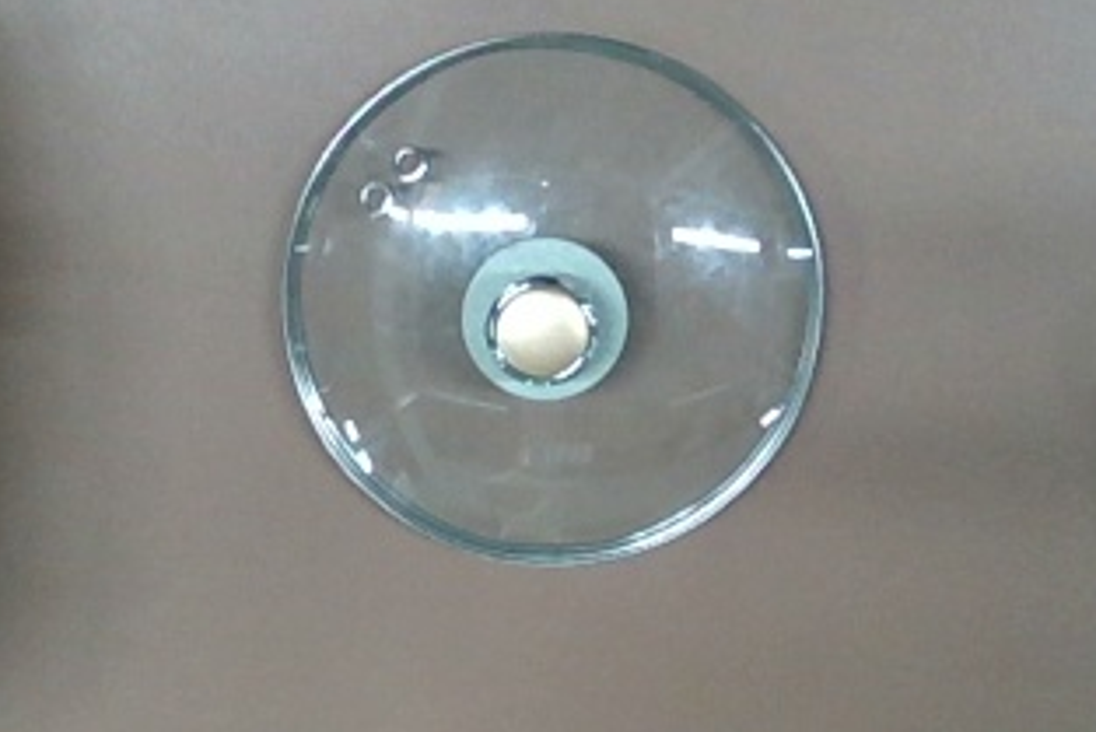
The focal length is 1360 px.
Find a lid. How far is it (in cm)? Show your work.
Position in the image: (555, 264)
Edges: (285, 299), (821, 299)
Apparent span = 821 - 285 = 536 px
Physical span ~ 24.1 cm
Depth = focal length * physical span / apparent span = 1360 * 24.1 / 536 = 61.1 cm
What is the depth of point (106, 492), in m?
0.645
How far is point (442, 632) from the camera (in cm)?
65.2
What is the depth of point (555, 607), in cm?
64.6
